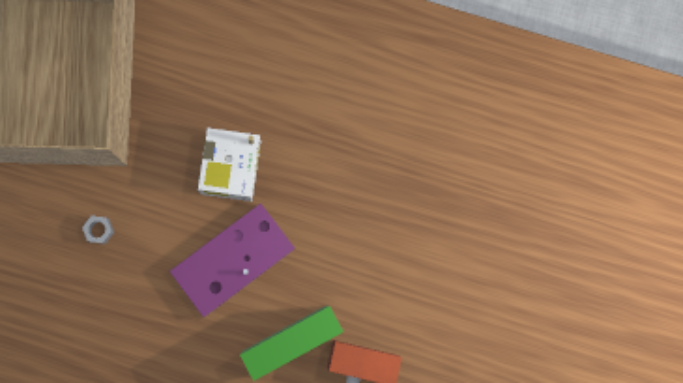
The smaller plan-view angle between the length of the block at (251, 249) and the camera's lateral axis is 38°.
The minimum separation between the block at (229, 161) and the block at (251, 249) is 1.0 cm.
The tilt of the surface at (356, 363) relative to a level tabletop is 0°.
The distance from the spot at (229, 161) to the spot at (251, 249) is 11.2 cm.
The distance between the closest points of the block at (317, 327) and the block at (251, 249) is 6.2 cm.
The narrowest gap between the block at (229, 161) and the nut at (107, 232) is 11.9 cm.
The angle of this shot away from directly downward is 9°.
